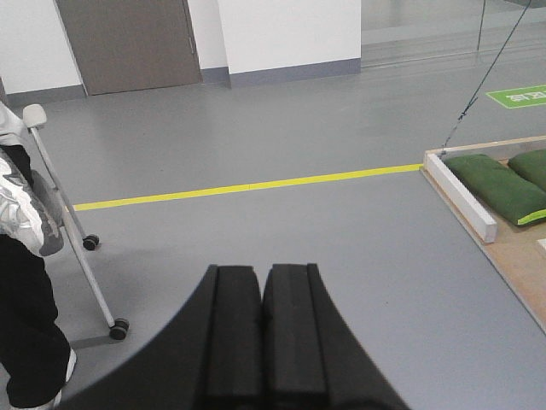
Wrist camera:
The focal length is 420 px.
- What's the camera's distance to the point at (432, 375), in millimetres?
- 1055 mm.
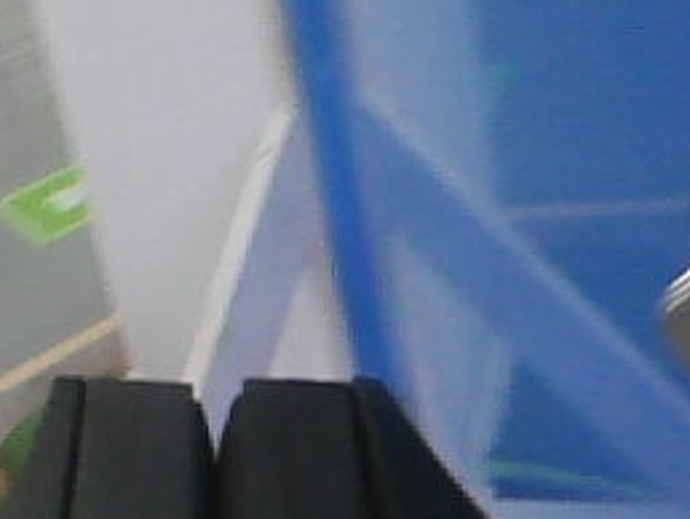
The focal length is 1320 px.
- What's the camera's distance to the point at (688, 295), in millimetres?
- 359 mm.
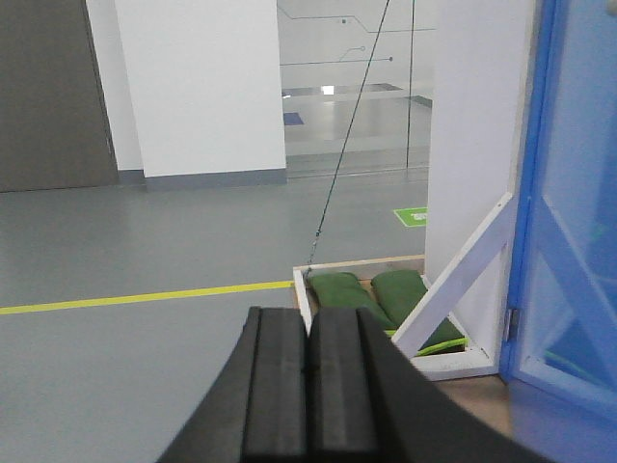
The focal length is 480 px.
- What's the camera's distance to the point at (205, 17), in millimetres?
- 3089 mm.
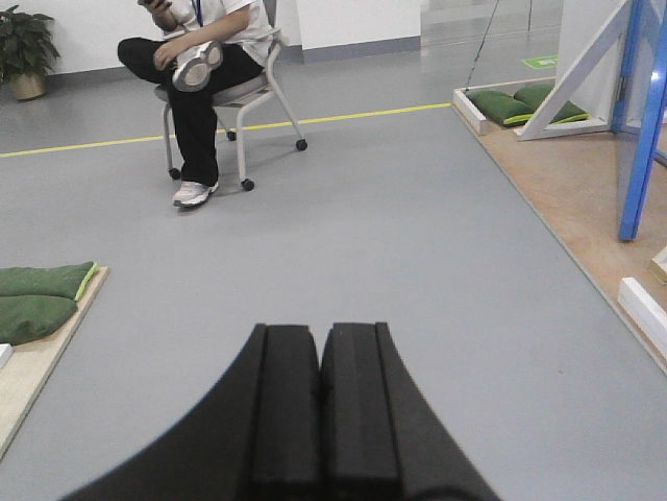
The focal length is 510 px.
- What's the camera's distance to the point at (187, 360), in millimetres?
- 1423 mm.
